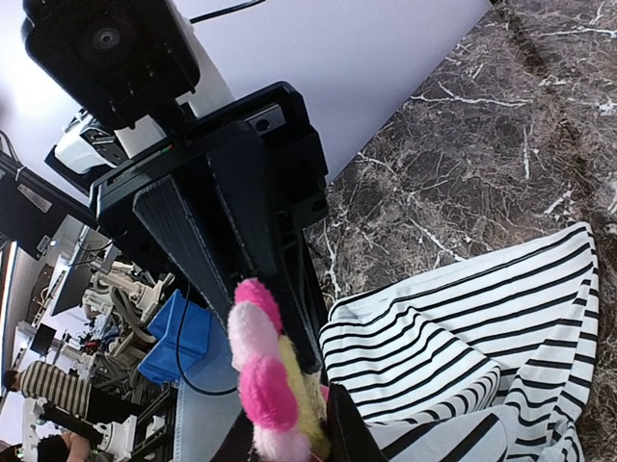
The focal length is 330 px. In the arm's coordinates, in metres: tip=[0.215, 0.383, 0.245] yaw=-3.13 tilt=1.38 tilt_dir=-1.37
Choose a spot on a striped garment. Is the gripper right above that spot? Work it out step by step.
Striped garment: pixel (464, 360)
Spot straight below the gripper: (502, 441)
Error right in the picture ~ -0.012 m
Error up in the picture ~ 0.086 m
Picture right, in the arm's axes = (cos(yaw), sin(yaw)) = (cos(-3.13), sin(-3.13)) = (-1.000, -0.012)
Picture up, in the arm's axes = (-sin(yaw), cos(yaw)) = (0.012, -1.000)
Move = error right * picture right + error up * picture up = -0.012 * (-1.000, -0.012) + 0.086 * (0.012, -1.000) = (0.013, -0.086) m
Target = tip + move = (0.215, 0.383) + (0.013, -0.086) = (0.228, 0.297) m
Distance to move = sqrt(0.013**2 + (-0.086)**2) = 0.087 m
Lined up (within 0.02 m)? 0.087 >= 0.02, so no
